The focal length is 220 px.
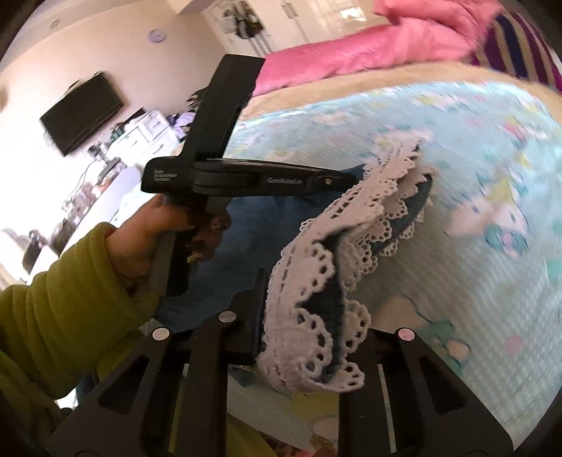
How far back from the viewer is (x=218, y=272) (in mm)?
228

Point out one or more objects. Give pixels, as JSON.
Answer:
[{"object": "sheet", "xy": [474, 246]}, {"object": "green sleeve", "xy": [70, 299]}]

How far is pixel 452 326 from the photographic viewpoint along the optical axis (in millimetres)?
96

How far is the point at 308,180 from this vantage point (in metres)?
0.135

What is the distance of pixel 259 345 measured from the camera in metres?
0.067

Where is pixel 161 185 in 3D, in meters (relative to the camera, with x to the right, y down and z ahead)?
(-0.076, -0.025, 0.122)

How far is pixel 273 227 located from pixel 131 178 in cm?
167.6

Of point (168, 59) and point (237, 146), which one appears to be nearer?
point (237, 146)

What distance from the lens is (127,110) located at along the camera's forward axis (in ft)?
5.069

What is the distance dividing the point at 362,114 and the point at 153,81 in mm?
2534

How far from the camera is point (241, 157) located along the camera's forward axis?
469 millimetres

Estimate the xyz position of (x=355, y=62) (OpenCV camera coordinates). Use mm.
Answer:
(280, -602, 600)

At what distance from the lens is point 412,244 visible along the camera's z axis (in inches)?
6.00

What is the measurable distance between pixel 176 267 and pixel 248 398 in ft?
0.421

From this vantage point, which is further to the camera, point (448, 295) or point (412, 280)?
point (412, 280)

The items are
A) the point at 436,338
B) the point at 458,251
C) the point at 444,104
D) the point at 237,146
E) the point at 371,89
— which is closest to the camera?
the point at 436,338

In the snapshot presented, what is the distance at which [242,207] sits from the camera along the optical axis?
0.286 m

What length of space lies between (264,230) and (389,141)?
21.2 cm
